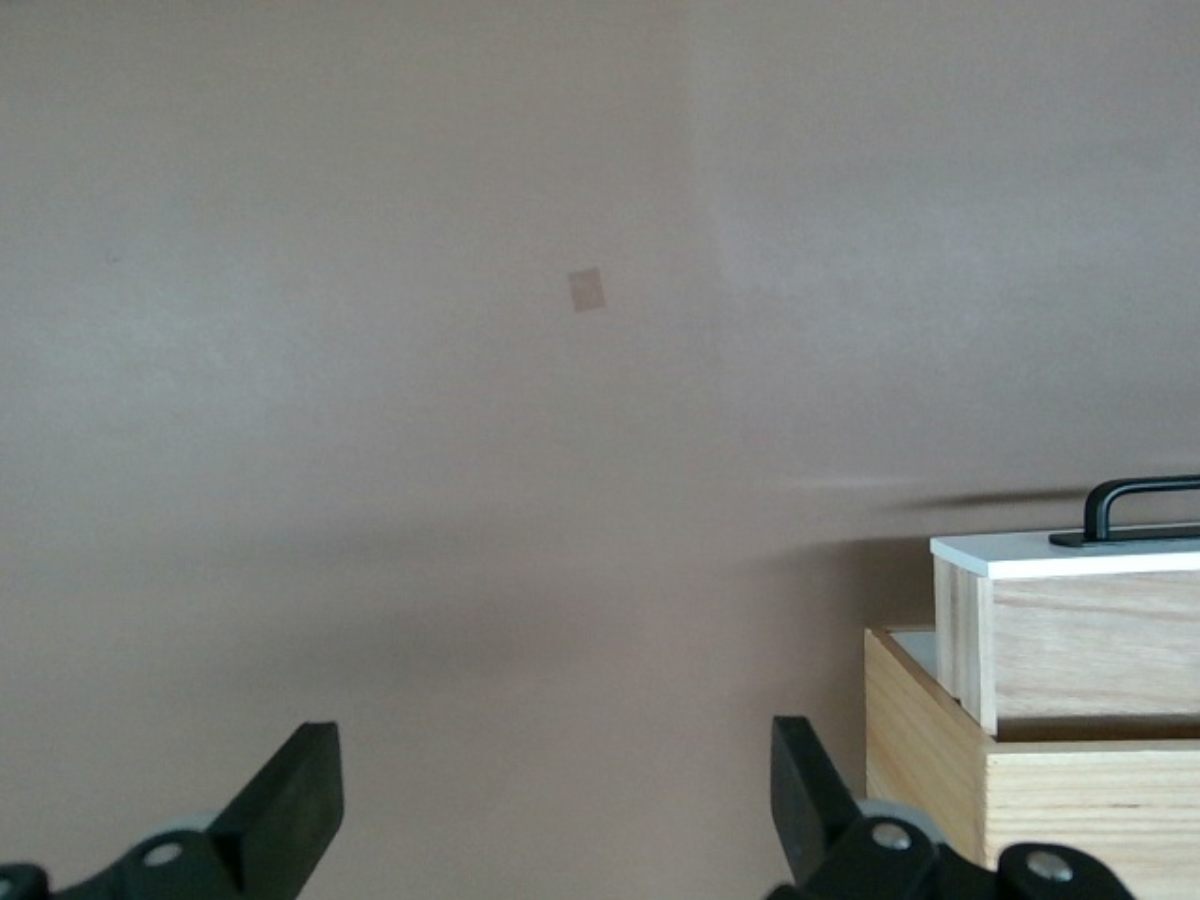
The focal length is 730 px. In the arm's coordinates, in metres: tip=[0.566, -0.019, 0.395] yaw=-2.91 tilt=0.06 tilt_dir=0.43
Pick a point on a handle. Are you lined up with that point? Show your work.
Handle: pixel (1097, 507)
Where the gripper would land: (622, 486)
Gap right in the picture ≈ 0.293 m
Gap up in the picture ≈ -0.001 m
Picture right, in the arm's axes = (cos(yaw), sin(yaw)) = (cos(-2.91), sin(-2.91)) = (-0.973, -0.230)
Picture up, in the arm's axes = (-sin(yaw), cos(yaw)) = (0.230, -0.973)
Move = gap right * picture right + gap up * picture up = 0.293 * (-0.973, -0.230) + (-0.001) * (0.230, -0.973) = (-0.285, -0.066) m
Goal = tip + move = (0.566, -0.019) + (-0.285, -0.066) = (0.281, -0.085) m
Distance to move = sqrt((-0.285)^2 + (-0.066)^2) = 0.293 m
Lined up (within 0.02 m)? 0.293 >= 0.02, so no
